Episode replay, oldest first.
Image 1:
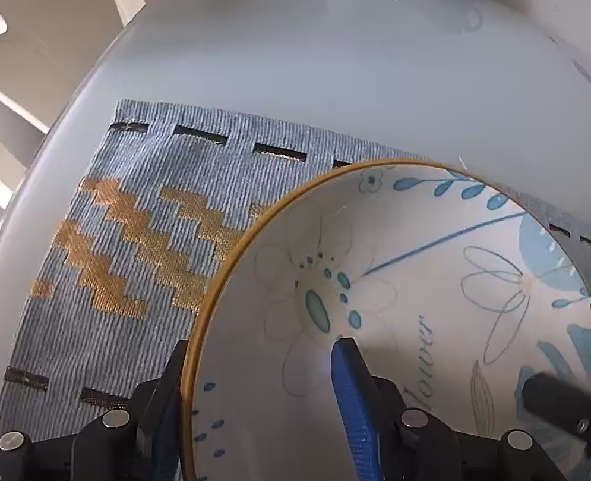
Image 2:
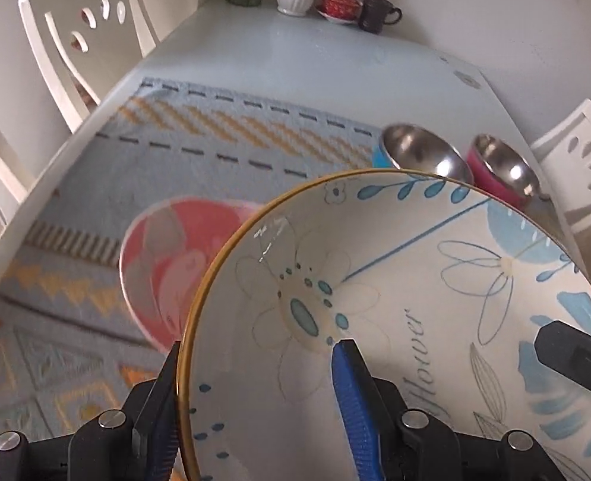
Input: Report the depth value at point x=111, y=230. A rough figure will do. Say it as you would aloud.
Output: Thirty-one centimetres
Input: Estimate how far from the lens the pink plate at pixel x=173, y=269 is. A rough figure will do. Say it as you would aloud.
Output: Twenty-six centimetres
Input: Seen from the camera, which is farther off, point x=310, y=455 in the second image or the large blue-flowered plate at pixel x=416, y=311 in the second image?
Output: The large blue-flowered plate at pixel x=416, y=311 in the second image
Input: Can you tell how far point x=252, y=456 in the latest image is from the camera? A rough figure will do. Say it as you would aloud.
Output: Nine centimetres
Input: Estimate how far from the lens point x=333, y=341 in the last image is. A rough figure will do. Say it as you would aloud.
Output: Fourteen centimetres
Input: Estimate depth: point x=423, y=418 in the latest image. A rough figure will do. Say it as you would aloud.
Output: Seven centimetres
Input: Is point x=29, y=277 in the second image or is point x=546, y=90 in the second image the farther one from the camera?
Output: Point x=546, y=90 in the second image
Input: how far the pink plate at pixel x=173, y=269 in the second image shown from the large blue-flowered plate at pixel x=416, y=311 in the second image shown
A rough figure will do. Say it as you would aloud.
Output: Eighteen centimetres
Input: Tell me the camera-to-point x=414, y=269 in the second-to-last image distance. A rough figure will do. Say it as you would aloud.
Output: Fifteen centimetres
